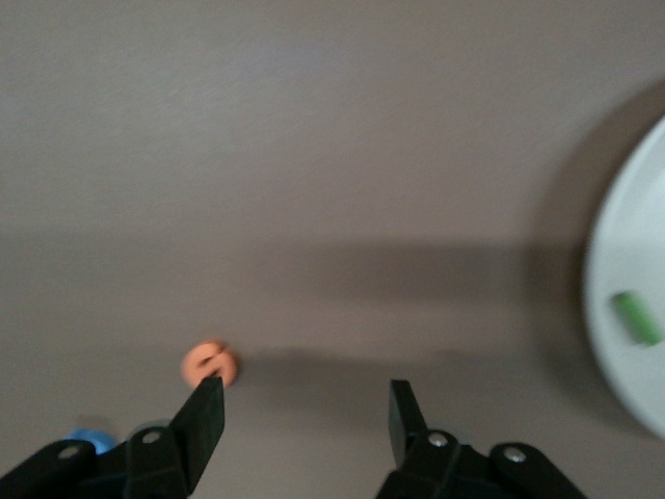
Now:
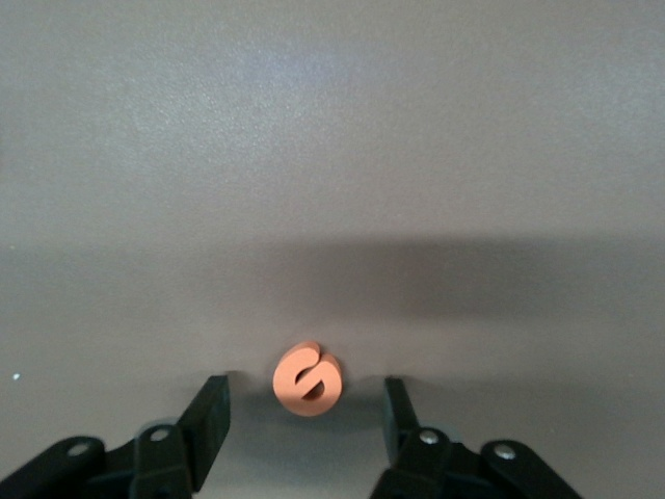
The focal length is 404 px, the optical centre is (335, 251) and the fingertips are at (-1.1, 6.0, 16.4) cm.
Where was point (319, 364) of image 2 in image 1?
[219, 355]
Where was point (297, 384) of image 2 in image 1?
[201, 368]
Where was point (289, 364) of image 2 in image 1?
[194, 354]
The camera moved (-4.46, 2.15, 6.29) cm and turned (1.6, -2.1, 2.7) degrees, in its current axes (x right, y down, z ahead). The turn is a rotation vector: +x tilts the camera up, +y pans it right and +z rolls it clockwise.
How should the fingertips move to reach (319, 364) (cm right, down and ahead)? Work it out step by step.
Match in image 1: (219, 355)
Lens distortion: small
With the camera's turn undone = (219, 355) rotated by (-1.6, 2.1, -2.7) degrees = (239, 371)
Parallax in x = 239 - 319 = -80 px
Pixels from centre = 239 - 335 = -96 px
Depth = (focal length × move right - pixels from centre × move ahead) / parallax = (404 × (-4.46) - (-96) × 6.29) / (-80) = (-1801.84 - (-603.84)) / (-80) = -1198 / (-80) = 15.0 cm
Right of the camera = (x - centre x) × depth / focal length = (319 - 335) × 15.0 / 404 = -0.6 cm
Down from the camera = (y - centre y) × depth / focal length = (364 - 251) × 15.0 / 404 = 4.2 cm
From the fingertips = (right, down, depth) - fingertips = (-0.6, 4.2, 15.0) - (-1.1, 6.0, 16.4) = (0.5, -1.8, -1.4) cm
Is that point where the fingertips would close? no
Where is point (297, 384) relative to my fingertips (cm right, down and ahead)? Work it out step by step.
Match in image 1: (201, 368)
Lens distortion: small
With the camera's turn undone = (201, 368) rotated by (-1.6, 2.1, -2.7) degrees = (222, 385)
Parallax in x = 222 - 297 = -75 px
Pixels from centre = 222 - 335 = -113 px
Depth = (focal length × move right - pixels from centre × move ahead) / parallax = (404 × (-4.46) - (-113) × 6.29) / (-75) = (-1801.84 - (-710.77)) / (-75) = -1091.07 / (-75) = 14.5 cm
Right of the camera = (x - centre x) × depth / focal length = (297 - 335) × 14.5 / 404 = -1.4 cm
Down from the camera = (y - centre y) × depth / focal length = (384 - 251) × 14.5 / 404 = 4.8 cm
From the fingertips = (right, down, depth) - fingertips = (-1.4, 4.8, 14.5) - (-1.1, 6.0, 16.4) = (-0.3, -1.2, -1.9) cm
Is that point where the fingertips would close? maybe
